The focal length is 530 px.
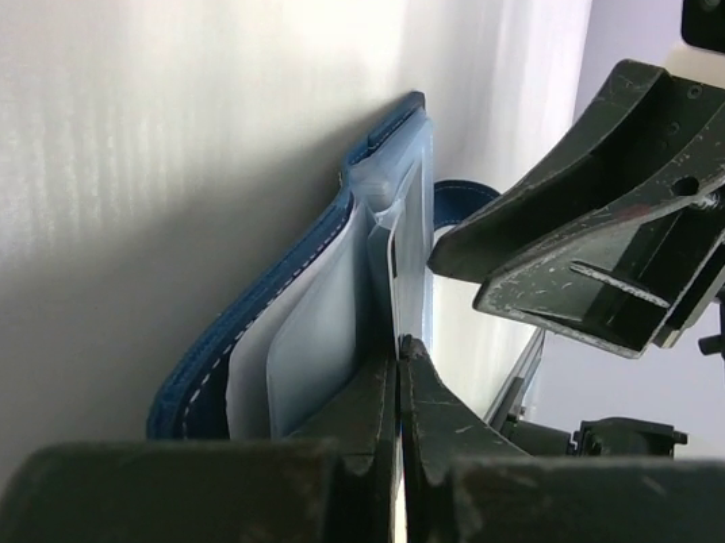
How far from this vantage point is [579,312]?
0.625 feet

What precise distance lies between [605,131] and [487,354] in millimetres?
236

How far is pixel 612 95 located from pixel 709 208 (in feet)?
0.205

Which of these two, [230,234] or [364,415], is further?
[230,234]

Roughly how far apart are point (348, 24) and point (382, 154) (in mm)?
35

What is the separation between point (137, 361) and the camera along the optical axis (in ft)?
0.321

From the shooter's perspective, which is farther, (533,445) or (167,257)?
(533,445)

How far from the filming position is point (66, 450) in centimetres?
3.5

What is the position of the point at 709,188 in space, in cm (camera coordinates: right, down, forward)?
(11.4, -2.7, 16.5)

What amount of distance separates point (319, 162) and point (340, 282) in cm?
4.3

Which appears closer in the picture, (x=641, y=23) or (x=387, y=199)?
(x=387, y=199)

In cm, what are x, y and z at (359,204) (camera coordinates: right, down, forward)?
(-0.1, -1.5, 11.9)

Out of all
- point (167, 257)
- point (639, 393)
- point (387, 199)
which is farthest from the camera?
point (639, 393)

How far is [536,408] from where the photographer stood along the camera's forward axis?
2.556 ft

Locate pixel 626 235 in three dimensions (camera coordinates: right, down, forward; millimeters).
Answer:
(92, -13, 179)

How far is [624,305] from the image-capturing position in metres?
0.198

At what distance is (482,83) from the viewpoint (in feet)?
0.854

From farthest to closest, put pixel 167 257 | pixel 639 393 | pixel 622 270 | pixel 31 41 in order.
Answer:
pixel 639 393 > pixel 622 270 > pixel 167 257 > pixel 31 41

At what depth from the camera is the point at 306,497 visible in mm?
32

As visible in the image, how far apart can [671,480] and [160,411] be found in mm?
76

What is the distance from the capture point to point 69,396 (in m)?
0.087

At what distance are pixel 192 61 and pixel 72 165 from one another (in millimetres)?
30

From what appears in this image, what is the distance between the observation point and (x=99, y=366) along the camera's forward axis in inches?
3.58
